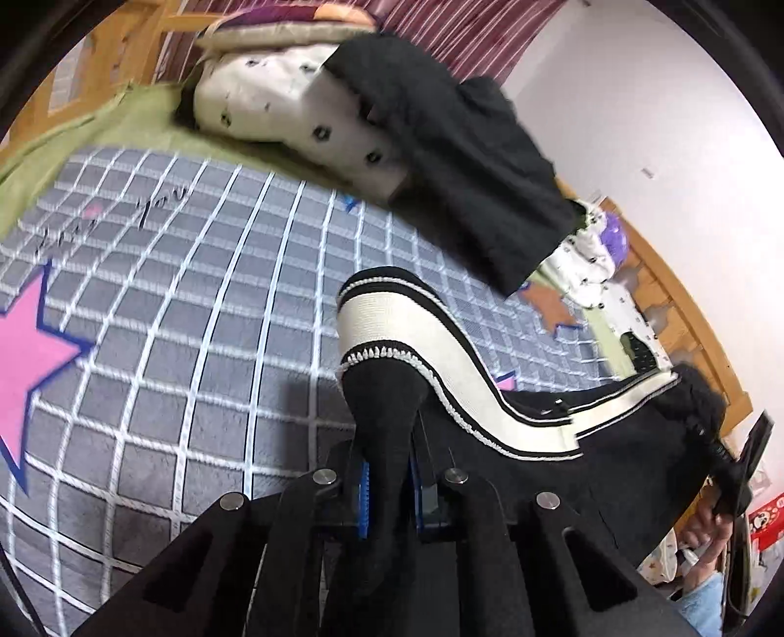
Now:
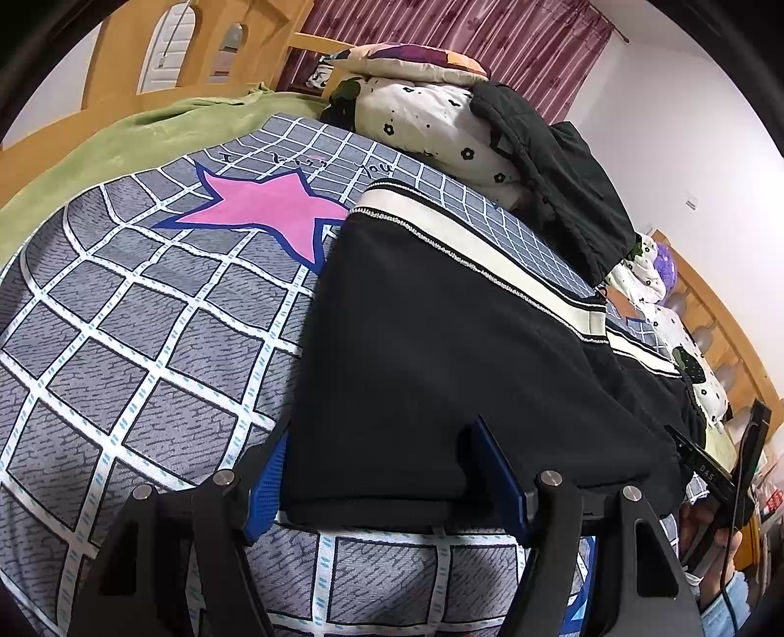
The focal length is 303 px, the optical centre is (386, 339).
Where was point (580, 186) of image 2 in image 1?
[490, 161]
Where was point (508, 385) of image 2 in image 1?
out of view
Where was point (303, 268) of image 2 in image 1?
[12, 479]
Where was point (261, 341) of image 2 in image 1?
out of view
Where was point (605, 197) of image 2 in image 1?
[529, 171]
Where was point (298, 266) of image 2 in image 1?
[10, 476]
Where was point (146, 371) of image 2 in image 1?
out of view
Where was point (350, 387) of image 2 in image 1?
out of view
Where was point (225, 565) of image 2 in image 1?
on the gripper
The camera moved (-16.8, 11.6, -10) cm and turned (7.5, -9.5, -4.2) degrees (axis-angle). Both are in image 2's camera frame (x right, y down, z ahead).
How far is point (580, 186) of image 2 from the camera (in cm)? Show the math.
In image 1: (490, 161)
Lens distortion: too large to triangulate
Depth ≈ 46.8 cm
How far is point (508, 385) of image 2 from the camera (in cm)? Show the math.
In image 1: out of view, so can't triangulate
Depth ≈ 15.1 cm
